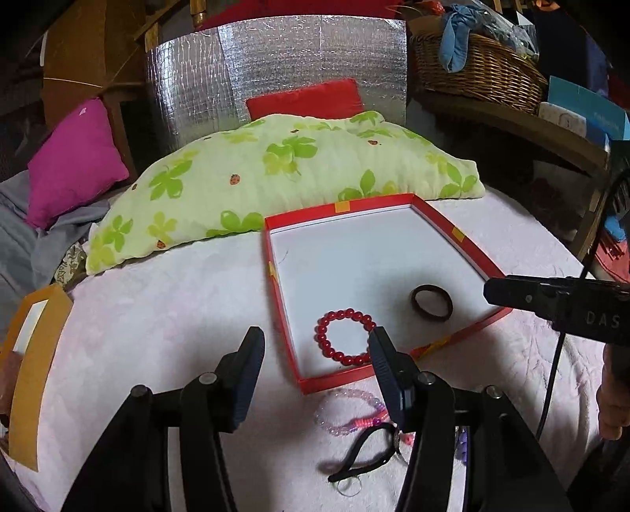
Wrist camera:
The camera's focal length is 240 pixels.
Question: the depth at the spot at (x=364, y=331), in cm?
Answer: 22.6cm

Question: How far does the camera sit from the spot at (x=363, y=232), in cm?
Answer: 34.9cm

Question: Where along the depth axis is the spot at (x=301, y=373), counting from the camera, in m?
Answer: 0.199m

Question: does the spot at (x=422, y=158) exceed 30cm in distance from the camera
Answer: Yes

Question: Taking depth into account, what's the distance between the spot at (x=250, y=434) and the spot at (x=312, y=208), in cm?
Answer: 31.6cm

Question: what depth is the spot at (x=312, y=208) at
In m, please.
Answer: 0.370m

